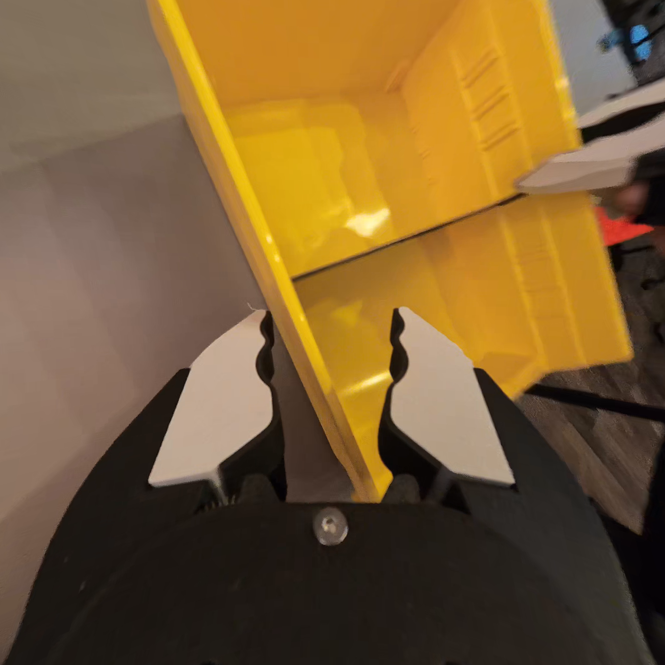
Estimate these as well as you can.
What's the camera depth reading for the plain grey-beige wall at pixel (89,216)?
Roughly 16.4 cm.

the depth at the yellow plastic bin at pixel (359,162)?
It's 23.0 cm away.

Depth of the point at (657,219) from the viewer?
I'd estimate 17.1 cm.

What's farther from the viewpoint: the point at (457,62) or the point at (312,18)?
My answer is the point at (457,62).

